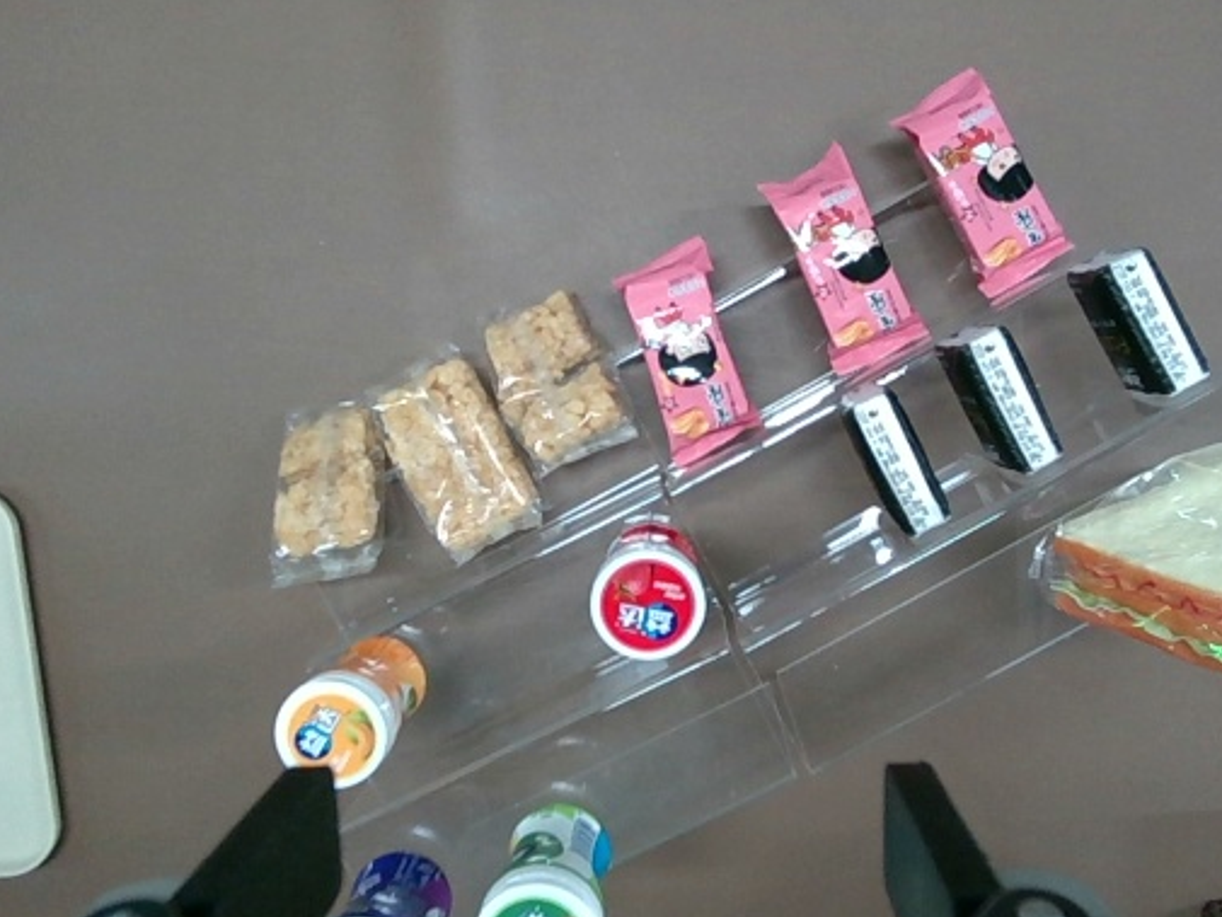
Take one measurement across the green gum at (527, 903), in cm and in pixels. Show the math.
Physical span ≈ 5.3 cm
Edge pixels: (482, 901), (605, 909)
Span in pixels = sqrt((605 - 482)^2 + (909 - 901)^2) = 123 px
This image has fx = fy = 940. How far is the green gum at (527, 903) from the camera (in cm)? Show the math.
Distance = focal length * physical span / span in pixels = 940 * 5.3 / 123 = 40.5 cm
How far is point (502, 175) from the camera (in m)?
0.597
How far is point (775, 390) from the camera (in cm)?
60.5
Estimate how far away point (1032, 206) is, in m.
0.532
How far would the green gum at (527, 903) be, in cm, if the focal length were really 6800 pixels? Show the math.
Distance = focal length * physical span / span in pixels = 6800 * 5.3 / 123 = 293.0 cm
